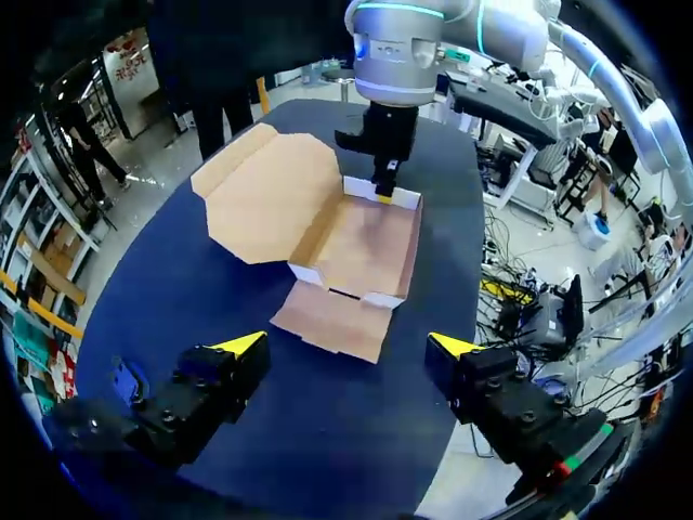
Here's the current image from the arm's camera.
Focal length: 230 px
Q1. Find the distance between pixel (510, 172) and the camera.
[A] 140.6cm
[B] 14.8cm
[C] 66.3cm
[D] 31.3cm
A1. A

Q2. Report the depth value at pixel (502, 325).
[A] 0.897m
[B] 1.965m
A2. A

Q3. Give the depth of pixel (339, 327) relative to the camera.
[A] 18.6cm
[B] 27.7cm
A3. B

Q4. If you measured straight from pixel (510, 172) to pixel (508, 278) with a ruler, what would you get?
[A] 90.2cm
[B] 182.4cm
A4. A

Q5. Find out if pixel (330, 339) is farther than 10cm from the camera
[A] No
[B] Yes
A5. B

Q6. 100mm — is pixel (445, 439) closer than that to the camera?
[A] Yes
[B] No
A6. B

